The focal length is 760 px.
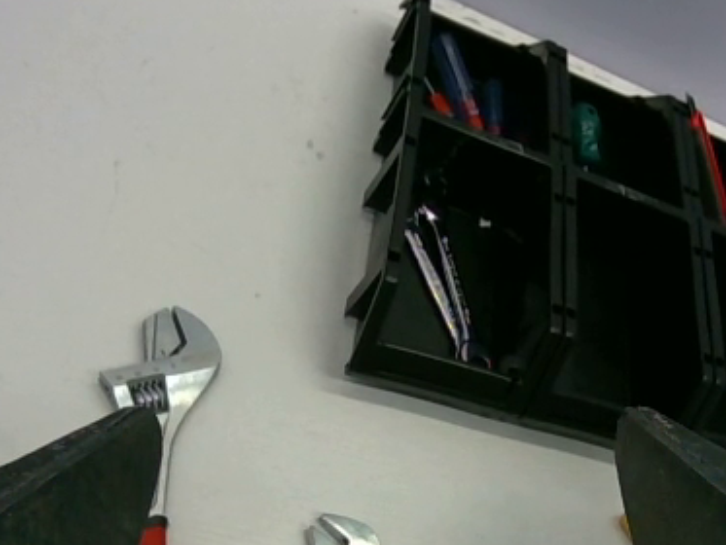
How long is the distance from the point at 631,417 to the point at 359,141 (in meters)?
0.472

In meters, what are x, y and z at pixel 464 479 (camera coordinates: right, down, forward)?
(0.065, 0.132, 0.473)

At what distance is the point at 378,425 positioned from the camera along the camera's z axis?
1.547ft

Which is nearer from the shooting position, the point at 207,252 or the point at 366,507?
the point at 366,507

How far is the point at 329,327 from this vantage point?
0.496m

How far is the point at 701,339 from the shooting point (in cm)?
50.2

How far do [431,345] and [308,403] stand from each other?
9.9cm

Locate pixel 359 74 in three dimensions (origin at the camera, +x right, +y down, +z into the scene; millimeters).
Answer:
(-2, -157, 625)

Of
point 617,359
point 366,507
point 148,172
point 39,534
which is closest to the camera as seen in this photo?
point 39,534

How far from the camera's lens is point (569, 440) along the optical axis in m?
0.517

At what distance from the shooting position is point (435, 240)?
55.4 cm

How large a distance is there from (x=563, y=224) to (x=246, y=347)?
0.222 metres

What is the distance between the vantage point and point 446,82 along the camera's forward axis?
626 mm

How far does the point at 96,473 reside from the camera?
0.121 m

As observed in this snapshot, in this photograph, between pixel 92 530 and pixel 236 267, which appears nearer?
pixel 92 530

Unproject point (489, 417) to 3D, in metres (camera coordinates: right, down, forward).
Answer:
(0.085, 0.098, 0.503)

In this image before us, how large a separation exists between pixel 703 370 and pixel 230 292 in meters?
0.314

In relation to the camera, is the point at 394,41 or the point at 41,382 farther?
the point at 394,41

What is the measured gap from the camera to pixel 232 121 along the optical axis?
0.553 metres

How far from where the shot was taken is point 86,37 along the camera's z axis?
545 millimetres

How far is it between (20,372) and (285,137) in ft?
0.813

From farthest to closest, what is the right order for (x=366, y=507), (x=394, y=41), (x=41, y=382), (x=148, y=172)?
(x=394, y=41), (x=148, y=172), (x=366, y=507), (x=41, y=382)

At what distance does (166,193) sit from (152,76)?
9.7 centimetres
